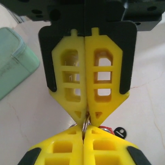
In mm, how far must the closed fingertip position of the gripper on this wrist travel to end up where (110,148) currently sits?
26

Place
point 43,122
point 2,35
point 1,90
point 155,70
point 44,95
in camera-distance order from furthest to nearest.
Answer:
point 2,35
point 1,90
point 44,95
point 43,122
point 155,70

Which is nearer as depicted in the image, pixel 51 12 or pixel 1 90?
pixel 51 12

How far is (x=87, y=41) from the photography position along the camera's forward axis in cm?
7.2

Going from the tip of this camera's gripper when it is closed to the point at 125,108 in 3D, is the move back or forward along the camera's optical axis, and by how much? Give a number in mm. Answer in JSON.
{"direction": "forward", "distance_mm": 166}

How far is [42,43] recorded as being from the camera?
0.249ft

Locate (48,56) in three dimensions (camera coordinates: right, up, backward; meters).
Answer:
(-0.020, 0.015, -0.078)

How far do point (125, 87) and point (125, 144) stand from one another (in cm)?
3.0

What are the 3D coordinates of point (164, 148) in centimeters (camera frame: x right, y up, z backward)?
(12.5, -10.0, -20.4)

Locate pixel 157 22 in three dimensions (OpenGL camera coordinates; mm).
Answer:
(54, 43, -97)

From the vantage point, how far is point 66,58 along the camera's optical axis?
0.083m

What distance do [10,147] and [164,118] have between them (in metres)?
0.317

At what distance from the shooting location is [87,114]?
0.091 m

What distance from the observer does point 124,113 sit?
25.5 centimetres

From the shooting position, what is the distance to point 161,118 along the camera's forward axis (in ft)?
0.753

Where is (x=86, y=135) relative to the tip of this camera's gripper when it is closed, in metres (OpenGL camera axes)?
(0.001, 0.005, 0.018)

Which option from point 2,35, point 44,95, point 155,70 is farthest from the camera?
point 2,35

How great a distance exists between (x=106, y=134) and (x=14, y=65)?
1.220ft

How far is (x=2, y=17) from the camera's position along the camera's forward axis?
27.38 inches

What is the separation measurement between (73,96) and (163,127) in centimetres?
20.0

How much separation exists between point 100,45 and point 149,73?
25.0 centimetres

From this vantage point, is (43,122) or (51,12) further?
(43,122)

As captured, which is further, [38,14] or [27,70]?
[27,70]

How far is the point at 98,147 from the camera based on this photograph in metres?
0.073

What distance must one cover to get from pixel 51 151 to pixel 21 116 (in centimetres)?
31.3

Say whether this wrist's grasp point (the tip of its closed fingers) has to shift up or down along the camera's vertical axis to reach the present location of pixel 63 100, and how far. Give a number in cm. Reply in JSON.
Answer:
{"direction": "up", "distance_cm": 2.3}

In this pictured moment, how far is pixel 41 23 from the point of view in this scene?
619mm
